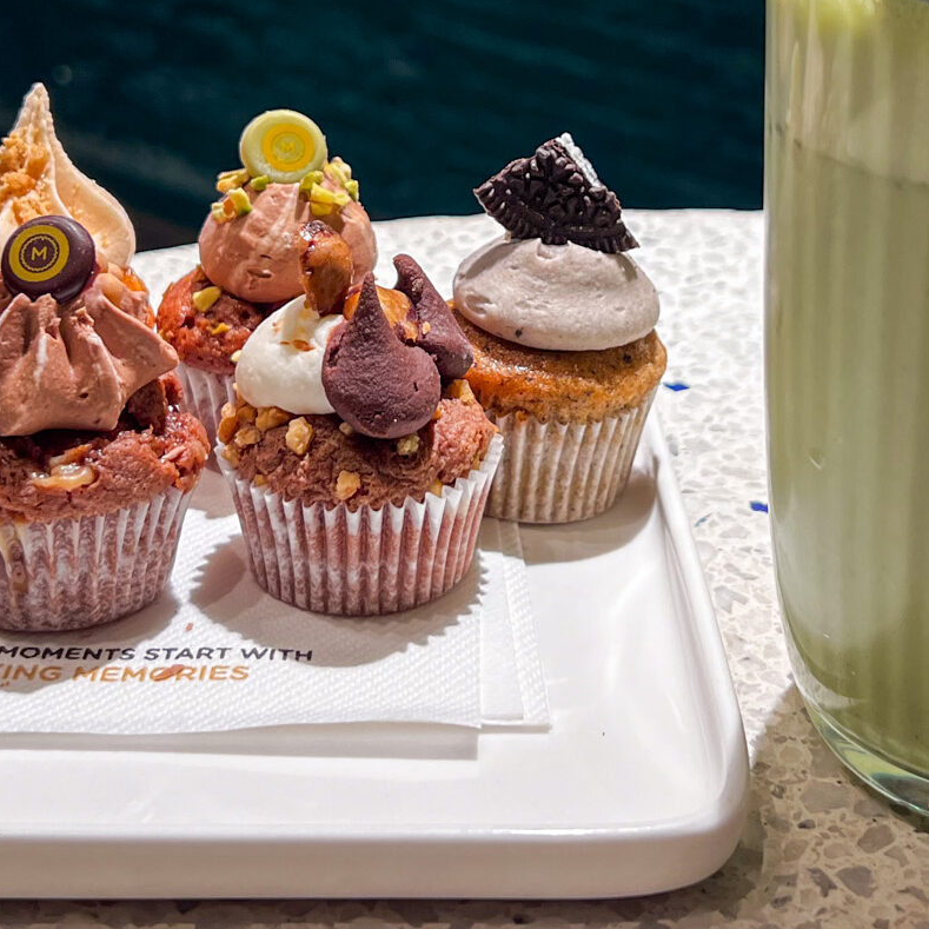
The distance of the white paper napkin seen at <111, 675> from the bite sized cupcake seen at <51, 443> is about 5 cm.
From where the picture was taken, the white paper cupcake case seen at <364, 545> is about 32 cm away.
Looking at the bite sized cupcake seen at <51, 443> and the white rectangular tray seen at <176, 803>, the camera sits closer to the white rectangular tray.
